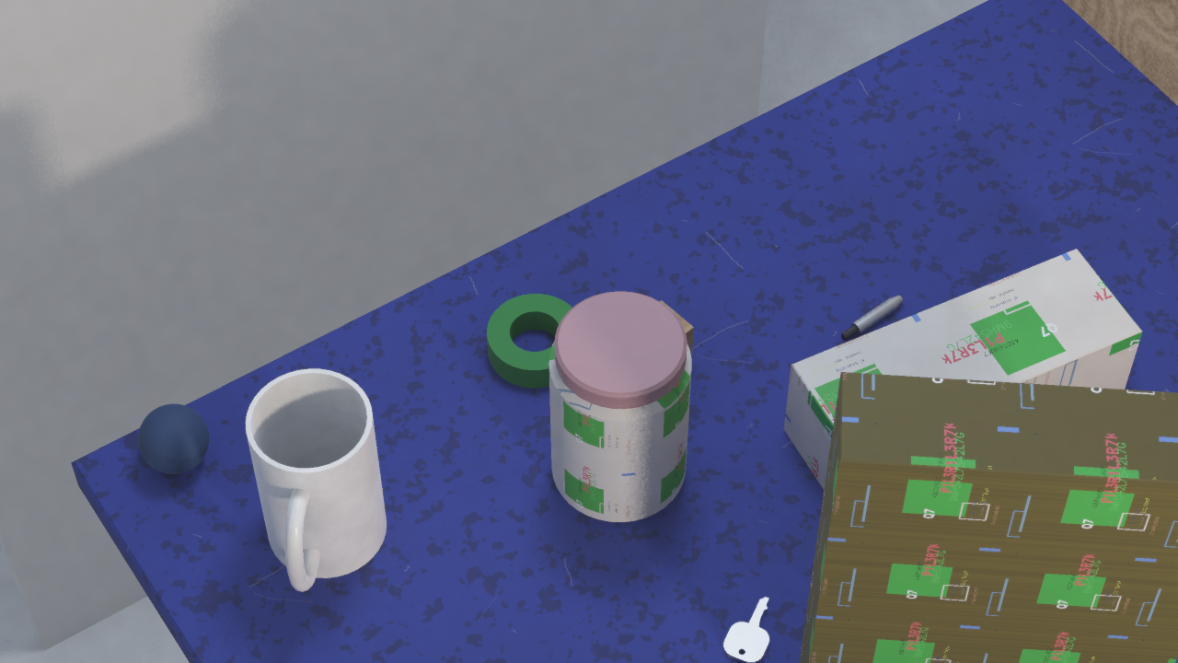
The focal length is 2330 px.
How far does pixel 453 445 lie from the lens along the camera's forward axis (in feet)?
4.734

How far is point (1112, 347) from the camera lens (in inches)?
55.38

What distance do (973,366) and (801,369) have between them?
0.338 ft

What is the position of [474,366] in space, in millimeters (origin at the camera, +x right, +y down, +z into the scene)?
(-73, 22, 1479)

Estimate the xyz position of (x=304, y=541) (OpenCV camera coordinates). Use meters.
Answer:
(-0.166, 0.122, 1.355)

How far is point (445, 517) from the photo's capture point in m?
1.411

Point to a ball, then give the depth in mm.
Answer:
[173, 438], 1399 mm

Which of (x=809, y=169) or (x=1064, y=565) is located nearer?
(x=1064, y=565)

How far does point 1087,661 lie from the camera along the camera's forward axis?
1213 mm

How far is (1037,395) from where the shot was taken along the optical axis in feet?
3.631

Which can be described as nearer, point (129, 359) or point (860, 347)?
point (860, 347)

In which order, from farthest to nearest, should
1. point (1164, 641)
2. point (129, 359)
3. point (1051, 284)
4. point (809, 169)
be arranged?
point (129, 359) → point (809, 169) → point (1051, 284) → point (1164, 641)

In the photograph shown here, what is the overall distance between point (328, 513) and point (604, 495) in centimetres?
16.6

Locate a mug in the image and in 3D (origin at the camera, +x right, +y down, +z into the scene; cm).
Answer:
[325, 499], at (-14.9, 9.5, 131.9)

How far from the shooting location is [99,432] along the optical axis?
6.514 ft

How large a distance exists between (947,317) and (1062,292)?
75 millimetres

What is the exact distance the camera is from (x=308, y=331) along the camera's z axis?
205.7 cm

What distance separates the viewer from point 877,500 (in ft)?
3.635

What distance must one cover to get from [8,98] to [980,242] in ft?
2.264
